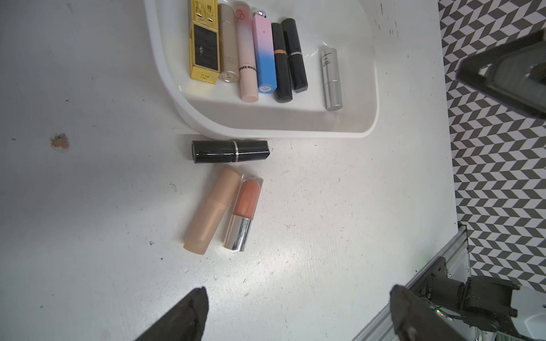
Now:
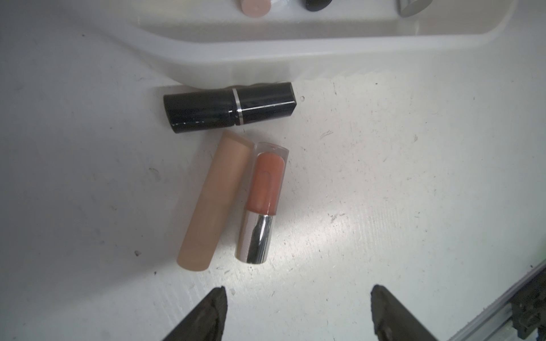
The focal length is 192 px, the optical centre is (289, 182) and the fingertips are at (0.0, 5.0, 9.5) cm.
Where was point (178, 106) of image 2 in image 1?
[202, 148]
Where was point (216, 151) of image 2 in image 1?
[218, 177]
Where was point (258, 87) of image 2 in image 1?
[248, 141]
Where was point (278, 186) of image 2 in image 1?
[255, 201]
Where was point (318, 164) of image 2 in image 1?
[279, 190]
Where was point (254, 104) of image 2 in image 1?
[246, 151]
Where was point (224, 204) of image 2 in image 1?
[220, 209]
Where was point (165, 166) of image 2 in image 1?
[181, 183]
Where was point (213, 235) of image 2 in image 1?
[211, 229]
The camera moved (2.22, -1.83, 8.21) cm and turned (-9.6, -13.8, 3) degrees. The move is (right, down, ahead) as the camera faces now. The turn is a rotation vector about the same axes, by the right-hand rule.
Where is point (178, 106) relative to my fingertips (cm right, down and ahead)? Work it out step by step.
Match in image 1: (202, 148)
Lens distortion: small
Without the rotation = (202, 148) rotated by (9.6, 13.8, -3) degrees = (248, 121)
Shift in x = 248 − 178 = 70 px
Pixels from centre = 248 − 289 = -41 px
Depth = (focal length × move right − pixels from centre × move ahead) / shift = (192 × 2.22 − (-41) × 8.21) / 70 = (426.24 − (-336.61)) / 70 = 762.85 / 70 = 10.9 cm
Right of the camera ≈ -6.4 cm
Down from the camera ≈ -4.1 cm
Offset = (right, down, depth) − fingertips = (-6.4, -4.1, 10.9) − (0.0, 5.0, 9.5) = (-6.4, -9.1, 1.4) cm
Between the fingers? no
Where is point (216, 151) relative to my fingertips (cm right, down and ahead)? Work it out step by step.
Match in image 1: (218, 177)
Lens distortion: small
Without the rotation = (218, 177) rotated by (9.6, 13.8, -3) degrees = (266, 148)
Shift in x = 266 − 216 = 50 px
Pixels from centre = 266 − 289 = -23 px
Depth = (focal length × move right − pixels from centre × move ahead) / shift = (192 × 2.22 − (-23) × 8.21) / 50 = (426.24 − (-188.83)) / 50 = 615.07 / 50 = 12.3 cm
Right of the camera = (x − centre x) × depth / focal length = (216 − 289) × 12.3 / 192 = -4.7 cm
Down from the camera = (y − centre y) × depth / focal length = (151 − 182) × 12.3 / 192 = -2.0 cm
Offset = (right, down, depth) − fingertips = (-4.7, -2.0, 12.3) − (0.0, 5.0, 9.5) = (-4.7, -7.0, 2.8) cm
Between the fingers? no
